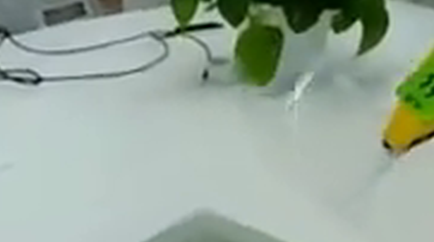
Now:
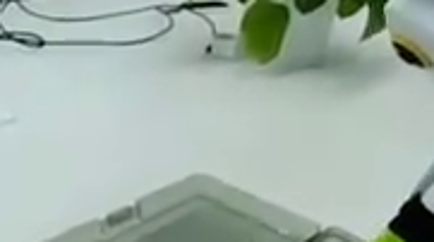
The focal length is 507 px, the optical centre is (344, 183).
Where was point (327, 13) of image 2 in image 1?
[320, 30]
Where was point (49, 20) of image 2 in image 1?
[44, 54]
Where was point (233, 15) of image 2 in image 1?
[227, 38]
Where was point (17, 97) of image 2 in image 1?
[18, 138]
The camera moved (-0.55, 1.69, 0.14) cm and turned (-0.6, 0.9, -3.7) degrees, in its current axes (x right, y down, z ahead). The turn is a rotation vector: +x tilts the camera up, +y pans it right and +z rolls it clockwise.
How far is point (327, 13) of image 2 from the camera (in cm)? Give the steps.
In image 1: (320, 30)
Lens distortion: too large to triangulate
Depth ≈ 73.6 cm
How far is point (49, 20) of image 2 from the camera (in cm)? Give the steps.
In image 1: (44, 54)
Lens distortion: too large to triangulate
Depth ≈ 79.1 cm
